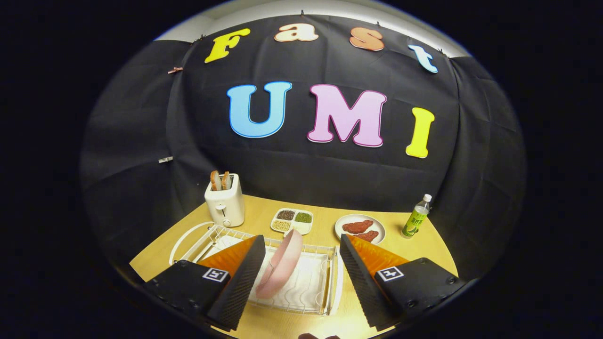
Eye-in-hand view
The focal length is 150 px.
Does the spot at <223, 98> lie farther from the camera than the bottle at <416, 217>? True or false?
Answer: true
